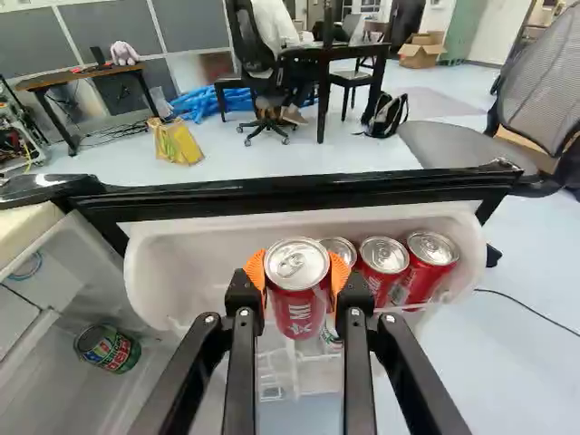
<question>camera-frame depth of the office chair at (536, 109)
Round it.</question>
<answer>81 cm.</answer>
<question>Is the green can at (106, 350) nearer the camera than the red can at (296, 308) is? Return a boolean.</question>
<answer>False</answer>
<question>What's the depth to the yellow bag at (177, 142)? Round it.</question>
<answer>179 cm.</answer>
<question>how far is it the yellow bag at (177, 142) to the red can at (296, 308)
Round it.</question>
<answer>204 cm.</answer>
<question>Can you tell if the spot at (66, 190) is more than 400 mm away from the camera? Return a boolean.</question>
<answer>False</answer>
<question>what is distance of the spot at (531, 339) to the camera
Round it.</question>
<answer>85 cm.</answer>
